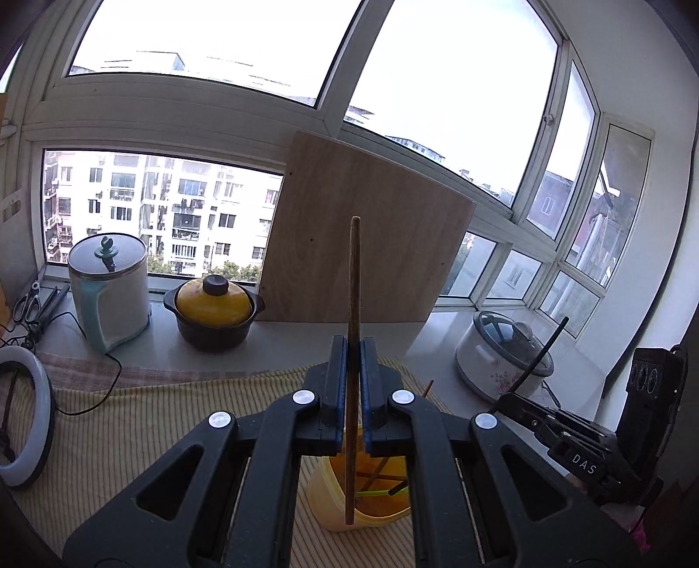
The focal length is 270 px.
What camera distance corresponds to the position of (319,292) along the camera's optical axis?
624 millimetres

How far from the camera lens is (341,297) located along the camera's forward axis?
2.168ft

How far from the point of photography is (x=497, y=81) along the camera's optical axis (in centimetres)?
66.3

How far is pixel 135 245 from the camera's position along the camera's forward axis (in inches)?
14.93

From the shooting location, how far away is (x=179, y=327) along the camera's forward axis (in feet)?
1.384

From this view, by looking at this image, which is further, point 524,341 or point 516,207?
point 516,207

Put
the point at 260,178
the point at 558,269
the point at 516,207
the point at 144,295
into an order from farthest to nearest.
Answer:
1. the point at 558,269
2. the point at 516,207
3. the point at 260,178
4. the point at 144,295

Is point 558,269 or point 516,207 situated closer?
point 516,207

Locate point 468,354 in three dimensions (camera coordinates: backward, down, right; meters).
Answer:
(-0.603, 0.191, 0.293)

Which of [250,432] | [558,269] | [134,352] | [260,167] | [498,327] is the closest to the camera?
[250,432]

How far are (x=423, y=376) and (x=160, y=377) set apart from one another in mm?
563

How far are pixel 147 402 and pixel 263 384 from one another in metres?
0.207

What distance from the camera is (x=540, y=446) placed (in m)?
0.450

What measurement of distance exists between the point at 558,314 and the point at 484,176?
4.305 feet

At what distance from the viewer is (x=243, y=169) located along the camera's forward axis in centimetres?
51.1

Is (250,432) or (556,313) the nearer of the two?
(250,432)

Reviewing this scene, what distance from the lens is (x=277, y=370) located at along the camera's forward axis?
1.563ft

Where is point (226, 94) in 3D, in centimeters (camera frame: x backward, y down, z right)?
(-36.5, -32.9, -22.2)

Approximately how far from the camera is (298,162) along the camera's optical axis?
46.8 cm

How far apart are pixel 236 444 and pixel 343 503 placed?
18.9cm

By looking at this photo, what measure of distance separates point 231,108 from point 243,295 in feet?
1.173

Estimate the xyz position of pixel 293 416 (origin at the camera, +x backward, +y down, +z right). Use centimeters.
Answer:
(-7.1, 4.1, -1.7)

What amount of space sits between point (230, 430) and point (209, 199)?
1.854 ft
